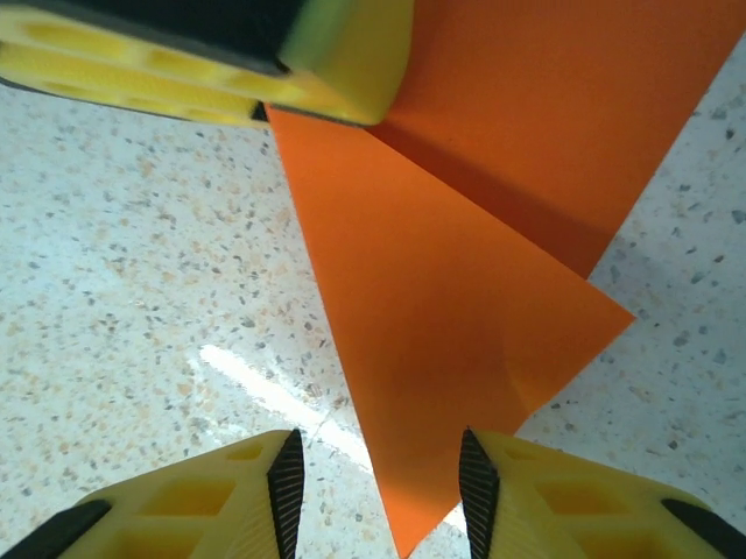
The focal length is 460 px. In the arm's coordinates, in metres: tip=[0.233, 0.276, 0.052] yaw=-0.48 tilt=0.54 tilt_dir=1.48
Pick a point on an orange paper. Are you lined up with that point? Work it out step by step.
Orange paper: pixel (462, 326)
Spot straight below the gripper: (410, 411)
Error right in the picture ~ 0.014 m
Error up in the picture ~ 0.024 m
Picture right, in the arm's axes = (cos(yaw), sin(yaw)) = (cos(-0.48), sin(-0.48)) = (0.887, -0.462)
Picture up, in the arm's axes = (-sin(yaw), cos(yaw)) = (0.462, 0.887)
Move = error right * picture right + error up * picture up = 0.014 * (0.887, -0.462) + 0.024 * (0.462, 0.887) = (0.024, 0.015) m
New position = tip + move = (0.233, 0.276) + (0.024, 0.015) = (0.257, 0.291) m
Length of the move = sqrt(0.024**2 + 0.015**2) = 0.028 m
Lined up (within 0.02 m)? 0.028 >= 0.02, so no
